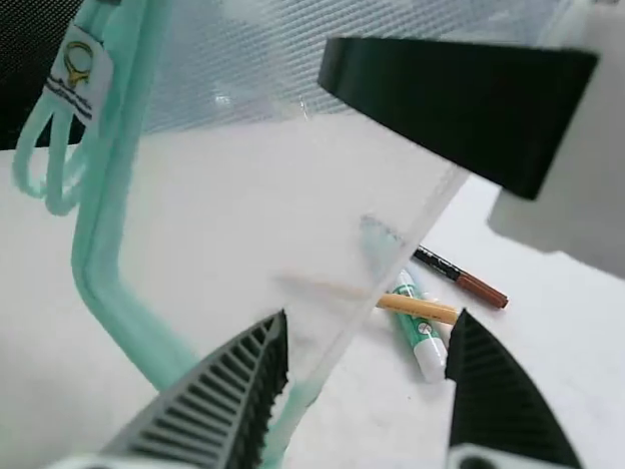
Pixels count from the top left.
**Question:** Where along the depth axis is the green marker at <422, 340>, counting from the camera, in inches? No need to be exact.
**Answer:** Looks like 11 inches.

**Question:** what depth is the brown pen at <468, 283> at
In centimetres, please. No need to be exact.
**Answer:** Roughly 33 centimetres from the viewpoint.

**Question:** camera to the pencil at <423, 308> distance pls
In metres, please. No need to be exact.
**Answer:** The depth is 0.29 metres.

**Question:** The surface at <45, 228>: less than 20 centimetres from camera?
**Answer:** No

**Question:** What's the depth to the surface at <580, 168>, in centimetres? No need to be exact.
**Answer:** About 8 centimetres.

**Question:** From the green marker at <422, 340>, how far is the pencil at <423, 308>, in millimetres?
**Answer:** Roughly 21 millimetres in a straight line.

